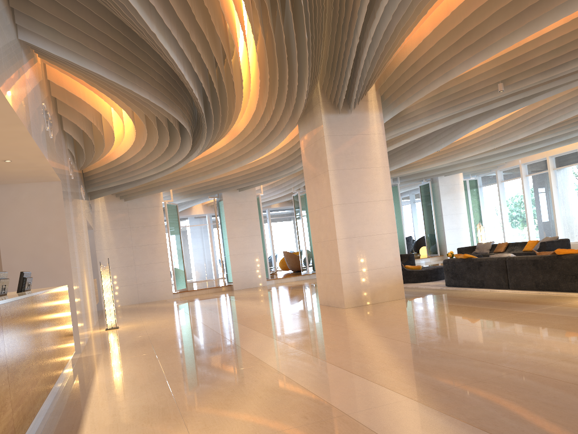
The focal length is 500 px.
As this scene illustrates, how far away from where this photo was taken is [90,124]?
33.4 feet

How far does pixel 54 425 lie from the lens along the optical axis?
3.95 metres

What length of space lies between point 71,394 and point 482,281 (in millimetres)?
7187

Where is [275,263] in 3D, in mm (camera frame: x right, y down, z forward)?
(-711, 2447, 26330)

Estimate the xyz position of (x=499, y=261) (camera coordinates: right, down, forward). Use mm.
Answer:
(3726, 794, 8779)

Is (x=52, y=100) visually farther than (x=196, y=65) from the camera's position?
Yes

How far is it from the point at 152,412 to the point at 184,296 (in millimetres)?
14088

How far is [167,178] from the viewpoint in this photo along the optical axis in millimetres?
15421

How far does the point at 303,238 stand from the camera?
1935 cm

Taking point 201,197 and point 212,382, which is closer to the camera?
point 212,382

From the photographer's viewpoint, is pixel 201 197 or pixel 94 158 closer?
pixel 94 158

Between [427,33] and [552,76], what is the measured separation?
2861 millimetres

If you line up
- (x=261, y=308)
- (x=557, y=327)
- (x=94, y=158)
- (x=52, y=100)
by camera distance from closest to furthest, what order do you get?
(x=557, y=327) → (x=52, y=100) → (x=261, y=308) → (x=94, y=158)

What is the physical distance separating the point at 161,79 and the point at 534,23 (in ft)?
16.6

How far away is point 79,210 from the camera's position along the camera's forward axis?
11069 mm

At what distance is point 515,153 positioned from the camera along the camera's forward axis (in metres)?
17.2

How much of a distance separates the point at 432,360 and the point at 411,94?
5669 mm

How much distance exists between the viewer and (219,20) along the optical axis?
6473mm

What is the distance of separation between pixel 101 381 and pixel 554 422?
440 cm

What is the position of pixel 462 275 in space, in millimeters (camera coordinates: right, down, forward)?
(3420, 1139, 9753)

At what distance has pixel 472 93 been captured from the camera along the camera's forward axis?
31.3ft

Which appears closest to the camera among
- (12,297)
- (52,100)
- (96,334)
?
(12,297)

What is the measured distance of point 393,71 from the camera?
8529 mm
